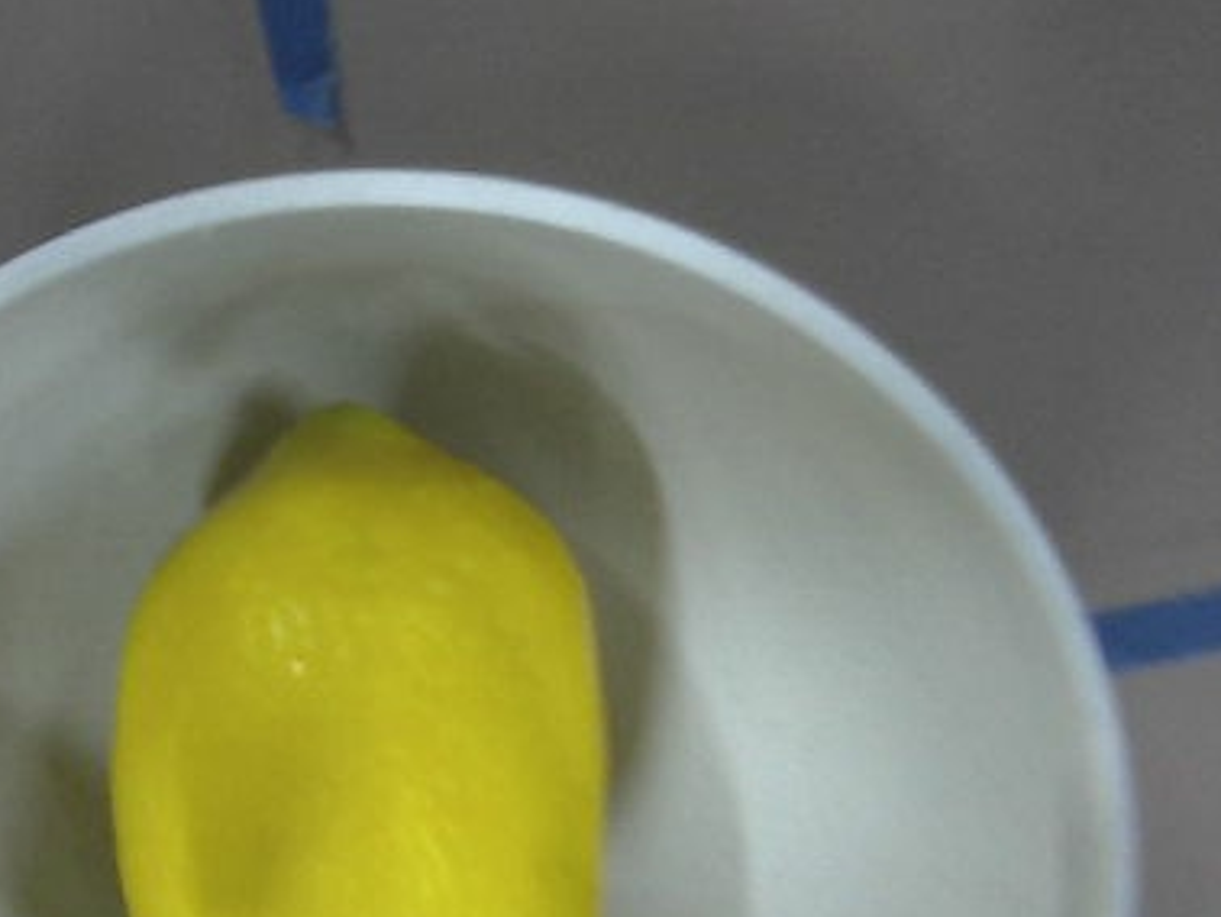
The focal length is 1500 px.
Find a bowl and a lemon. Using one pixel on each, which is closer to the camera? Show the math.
Bowl: at (870, 812), depth ~ 19.5 cm
Lemon: at (360, 757), depth ~ 15.7 cm
Comparison: 15.7 < 19.5
Answer: lemon
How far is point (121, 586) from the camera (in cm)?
20.6
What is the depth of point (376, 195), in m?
0.14
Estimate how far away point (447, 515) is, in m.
0.17
